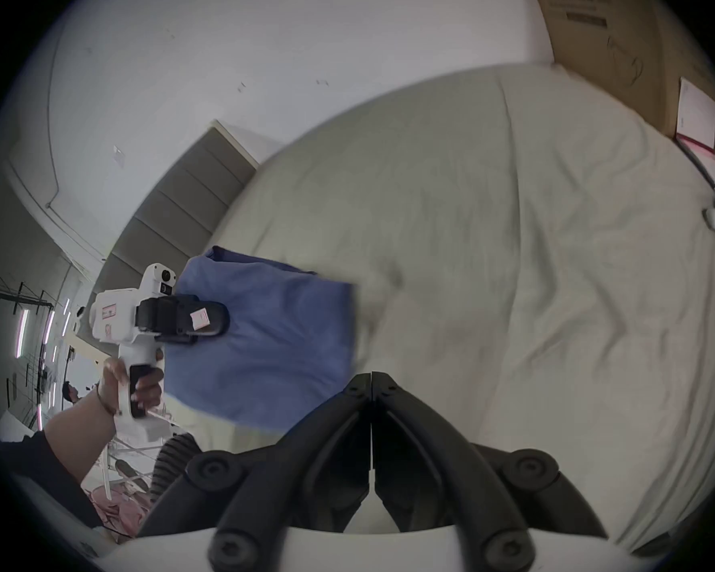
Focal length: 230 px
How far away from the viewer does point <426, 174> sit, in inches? 11.8 in
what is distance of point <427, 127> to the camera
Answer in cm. 37.6 cm
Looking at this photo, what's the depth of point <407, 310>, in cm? 21.8 cm
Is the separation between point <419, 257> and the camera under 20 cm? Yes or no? no
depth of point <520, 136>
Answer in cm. 24.2 cm
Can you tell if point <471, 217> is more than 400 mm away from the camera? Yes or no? no
